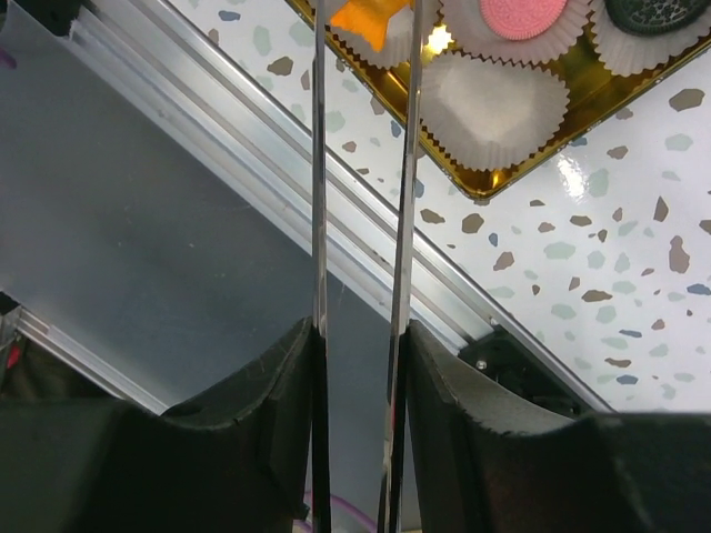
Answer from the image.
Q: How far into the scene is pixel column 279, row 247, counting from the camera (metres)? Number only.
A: 0.396
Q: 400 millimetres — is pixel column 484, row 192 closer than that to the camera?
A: yes
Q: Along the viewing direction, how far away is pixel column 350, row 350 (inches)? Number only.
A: 17.7
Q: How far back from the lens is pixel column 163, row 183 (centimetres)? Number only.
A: 39.1
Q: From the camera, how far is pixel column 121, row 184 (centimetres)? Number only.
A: 40.7
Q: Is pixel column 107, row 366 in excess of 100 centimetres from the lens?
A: no
